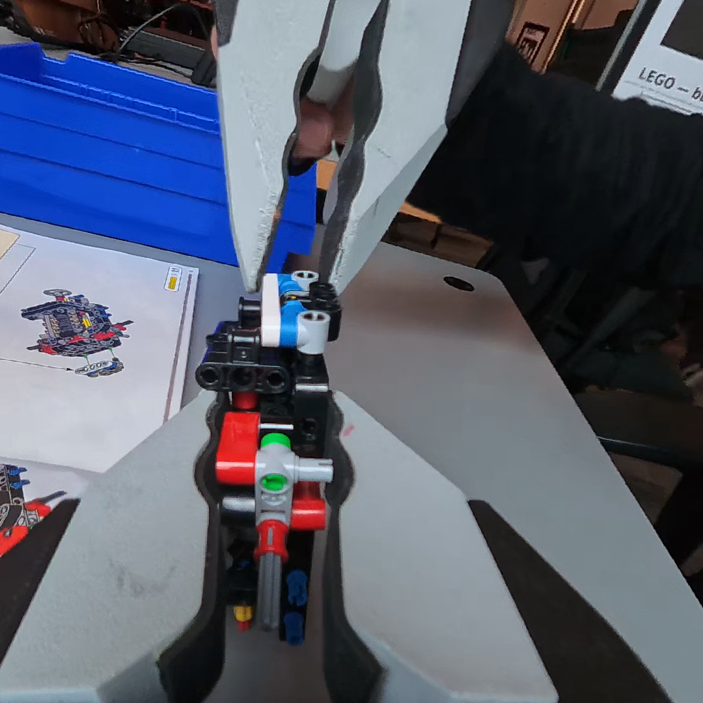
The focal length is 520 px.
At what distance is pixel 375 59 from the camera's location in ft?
0.558

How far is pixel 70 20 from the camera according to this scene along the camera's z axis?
87.7 cm

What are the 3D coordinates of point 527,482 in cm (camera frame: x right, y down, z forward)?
(10.3, 8.3, 32.5)

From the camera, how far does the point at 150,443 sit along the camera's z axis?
10.2 centimetres

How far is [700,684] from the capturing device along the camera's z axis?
0.230 meters

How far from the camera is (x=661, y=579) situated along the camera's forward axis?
11.24 inches

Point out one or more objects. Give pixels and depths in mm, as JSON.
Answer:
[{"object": "grey table", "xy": [498, 428], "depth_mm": 373}, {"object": "blue bin", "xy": [92, 144], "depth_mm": 410}]

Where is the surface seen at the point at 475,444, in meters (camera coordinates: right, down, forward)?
(0.076, 0.064, 0.343)

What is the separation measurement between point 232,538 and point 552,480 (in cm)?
26.9

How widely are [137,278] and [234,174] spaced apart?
0.893 ft

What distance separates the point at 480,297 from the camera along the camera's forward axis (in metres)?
0.610

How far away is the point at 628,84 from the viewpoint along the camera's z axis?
0.775 meters

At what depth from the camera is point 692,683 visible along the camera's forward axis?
0.754ft
